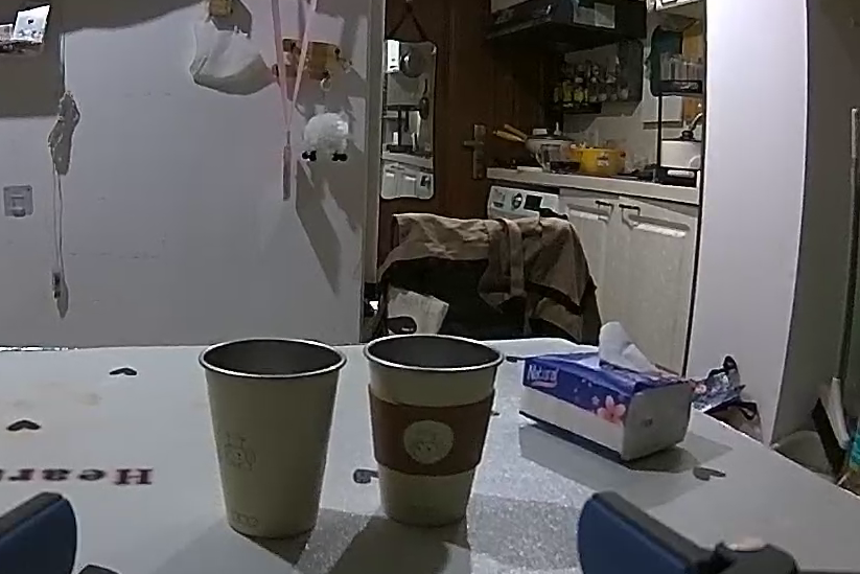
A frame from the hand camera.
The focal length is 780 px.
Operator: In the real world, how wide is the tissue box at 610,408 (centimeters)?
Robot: 6.8 centimeters
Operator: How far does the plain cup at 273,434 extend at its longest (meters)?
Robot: 0.119 meters
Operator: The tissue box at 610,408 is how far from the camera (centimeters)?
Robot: 54.0 centimeters
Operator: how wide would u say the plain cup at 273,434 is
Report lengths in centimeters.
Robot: 6.4 centimeters
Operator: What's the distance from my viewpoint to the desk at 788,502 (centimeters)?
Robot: 45.8 centimeters
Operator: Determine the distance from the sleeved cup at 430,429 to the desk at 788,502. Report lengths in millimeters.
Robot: 269 millimeters
